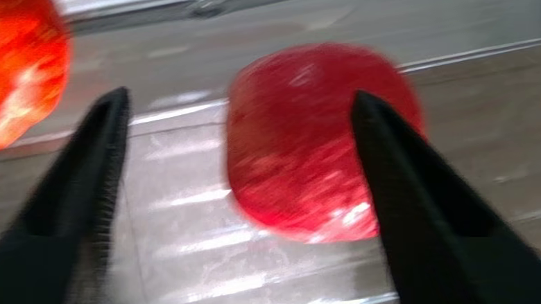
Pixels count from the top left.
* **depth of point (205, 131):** 287 mm.
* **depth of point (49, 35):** 156 mm.
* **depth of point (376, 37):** 302 mm.
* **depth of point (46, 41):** 155 mm.
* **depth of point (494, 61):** 322 mm.
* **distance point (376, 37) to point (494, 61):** 85 mm.
